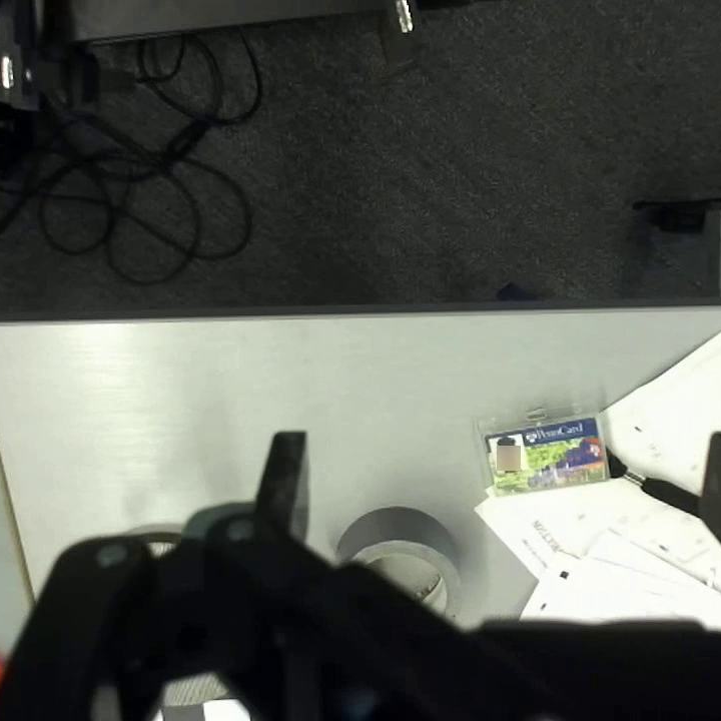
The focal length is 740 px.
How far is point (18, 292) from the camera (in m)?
1.339
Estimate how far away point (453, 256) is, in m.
1.275
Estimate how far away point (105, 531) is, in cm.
60.9
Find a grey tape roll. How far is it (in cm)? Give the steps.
Position in the image: (395, 539)
Edges: (354, 522), (458, 577)
Size in pixels = sqrt((458 - 354)^2 + (577 - 522)^2) = 118 px
Physical size: about 9.1 cm
Depth = focal length * physical size / size in pixels = 740 * 9.1 / 118 = 57.1 cm
